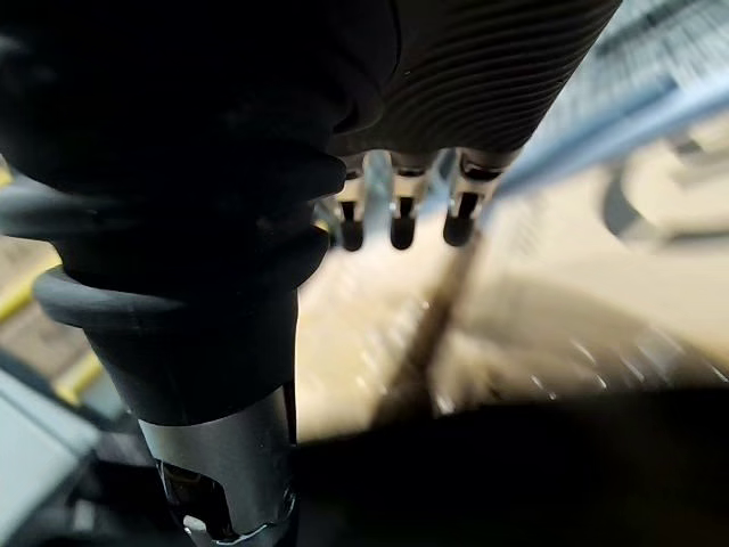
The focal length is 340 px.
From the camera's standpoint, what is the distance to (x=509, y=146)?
0.088 metres

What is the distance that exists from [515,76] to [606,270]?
141mm

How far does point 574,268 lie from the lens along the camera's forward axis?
0.511 feet

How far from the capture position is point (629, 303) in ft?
0.550

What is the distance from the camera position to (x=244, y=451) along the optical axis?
78 mm

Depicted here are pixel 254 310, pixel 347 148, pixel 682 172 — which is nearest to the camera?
pixel 254 310

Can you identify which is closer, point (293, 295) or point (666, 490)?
point (293, 295)

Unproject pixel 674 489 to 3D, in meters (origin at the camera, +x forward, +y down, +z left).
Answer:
(0.119, 0.071, -0.113)

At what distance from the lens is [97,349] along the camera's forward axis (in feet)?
0.202

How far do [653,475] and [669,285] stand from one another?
0.084 m

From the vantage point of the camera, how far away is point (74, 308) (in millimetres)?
55

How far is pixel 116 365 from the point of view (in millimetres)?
62

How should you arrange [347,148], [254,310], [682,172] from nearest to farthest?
[254,310] < [347,148] < [682,172]

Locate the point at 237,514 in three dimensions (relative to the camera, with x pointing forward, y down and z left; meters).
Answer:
(0.084, 0.055, 0.029)

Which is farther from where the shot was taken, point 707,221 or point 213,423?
point 707,221

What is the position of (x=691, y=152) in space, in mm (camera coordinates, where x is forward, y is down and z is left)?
(135, -54, -133)

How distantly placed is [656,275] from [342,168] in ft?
0.539

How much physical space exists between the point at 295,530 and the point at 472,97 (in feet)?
0.424

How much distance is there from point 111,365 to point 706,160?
7.91 inches

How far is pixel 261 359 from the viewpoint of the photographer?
0.070 m

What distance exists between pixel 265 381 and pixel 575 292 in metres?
0.179

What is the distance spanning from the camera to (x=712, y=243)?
0.117 m

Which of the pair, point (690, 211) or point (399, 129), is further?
point (690, 211)
